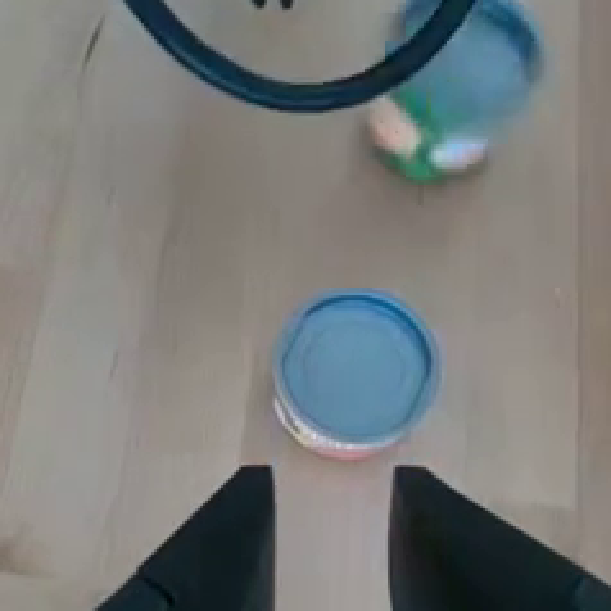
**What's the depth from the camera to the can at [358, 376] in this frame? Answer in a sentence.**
I'd estimate 33 cm.

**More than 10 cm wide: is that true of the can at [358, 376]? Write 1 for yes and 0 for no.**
0

